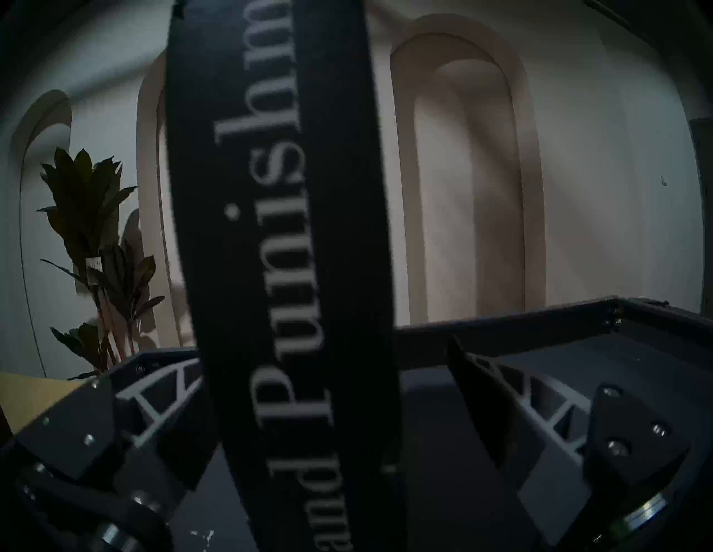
For my depth test, please say which of point column 467, row 441 and point column 505, row 135 is the farther object.
Answer: point column 505, row 135
How much distance separates the camera from point column 472, row 134 (cm)? Leave out the unit.
Answer: 147
Camera distance of point column 519, row 184 (cm)? Leave out the unit.
Answer: 152
Guess how far point column 403, row 115 is from the lens. (in cm) Leave out the unit.
Answer: 144
Please tell me the depth of point column 405, row 65 as seen from the camera. (in cm) Leave out the unit.
Answer: 141
What distance separates point column 160, row 162 from the camera (cm)? Leave out the unit.
Answer: 136
